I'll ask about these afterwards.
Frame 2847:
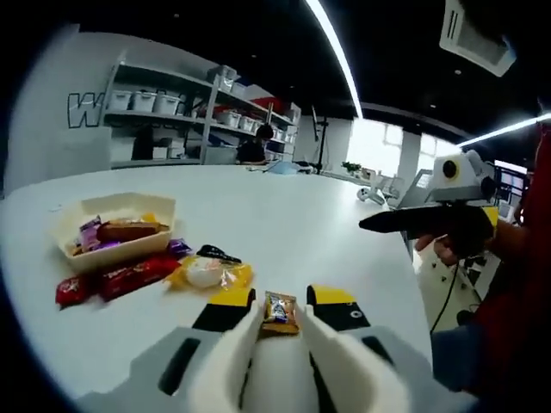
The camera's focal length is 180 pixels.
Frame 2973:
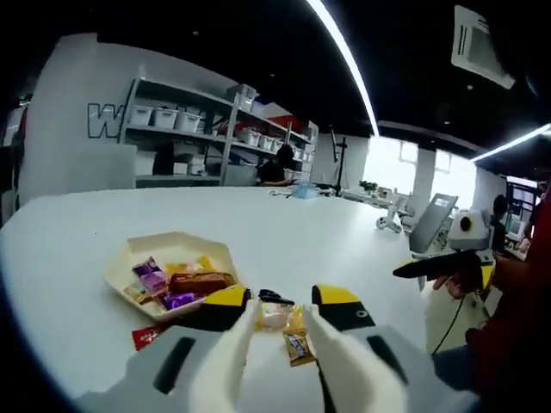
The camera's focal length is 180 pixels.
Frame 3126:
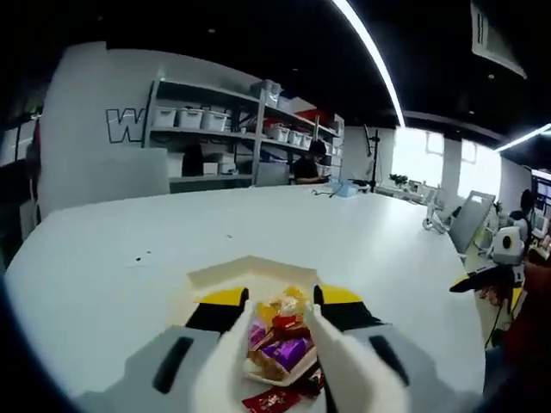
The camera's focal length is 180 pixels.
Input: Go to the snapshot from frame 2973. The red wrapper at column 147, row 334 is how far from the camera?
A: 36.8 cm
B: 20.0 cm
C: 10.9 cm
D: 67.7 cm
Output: C
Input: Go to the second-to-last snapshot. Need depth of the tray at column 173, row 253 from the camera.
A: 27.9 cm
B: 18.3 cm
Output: A
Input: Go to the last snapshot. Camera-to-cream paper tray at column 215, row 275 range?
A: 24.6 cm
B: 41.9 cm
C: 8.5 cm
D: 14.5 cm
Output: A
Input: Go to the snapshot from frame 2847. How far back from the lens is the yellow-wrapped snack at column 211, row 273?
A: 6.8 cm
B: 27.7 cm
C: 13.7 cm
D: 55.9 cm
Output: C
